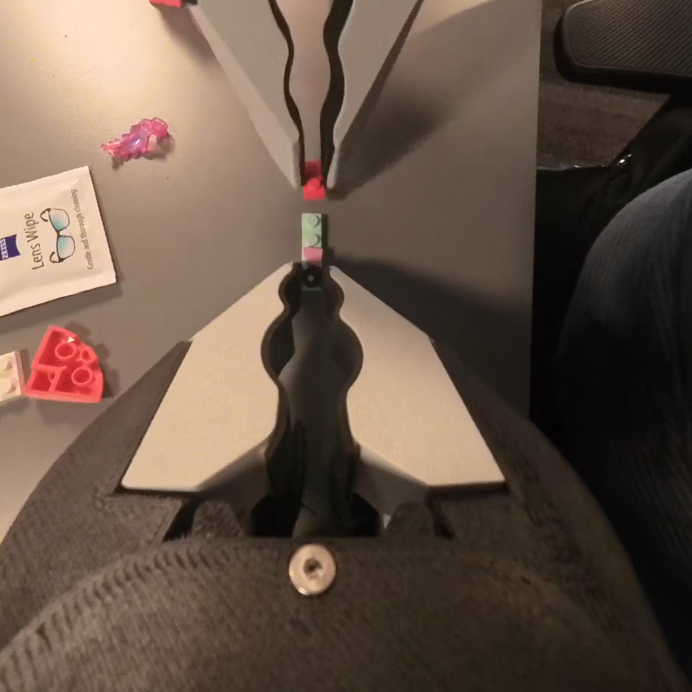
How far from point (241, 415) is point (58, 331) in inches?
3.96

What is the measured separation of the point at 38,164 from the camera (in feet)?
0.47

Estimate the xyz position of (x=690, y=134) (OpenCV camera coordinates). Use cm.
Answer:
(24.4, -15.4, 27.9)

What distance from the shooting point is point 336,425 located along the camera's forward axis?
144 mm

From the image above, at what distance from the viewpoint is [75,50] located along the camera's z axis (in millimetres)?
152

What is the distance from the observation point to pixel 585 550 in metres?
0.06

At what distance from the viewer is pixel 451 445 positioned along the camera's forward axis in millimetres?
75

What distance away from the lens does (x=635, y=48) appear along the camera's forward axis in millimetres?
291

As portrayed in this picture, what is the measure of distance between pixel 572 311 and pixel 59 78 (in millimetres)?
304

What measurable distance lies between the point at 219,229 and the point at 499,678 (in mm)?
150

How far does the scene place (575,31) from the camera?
0.30 m

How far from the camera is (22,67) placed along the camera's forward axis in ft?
0.48

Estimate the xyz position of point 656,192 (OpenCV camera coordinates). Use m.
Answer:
(0.195, -0.100, 0.249)

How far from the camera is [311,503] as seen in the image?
13.9 cm

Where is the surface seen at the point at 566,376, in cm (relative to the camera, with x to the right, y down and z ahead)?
(13.3, 1.6, 24.7)

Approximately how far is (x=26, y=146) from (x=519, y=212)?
21.4cm

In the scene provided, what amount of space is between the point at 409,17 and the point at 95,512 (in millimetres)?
137

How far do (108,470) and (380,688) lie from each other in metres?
0.05
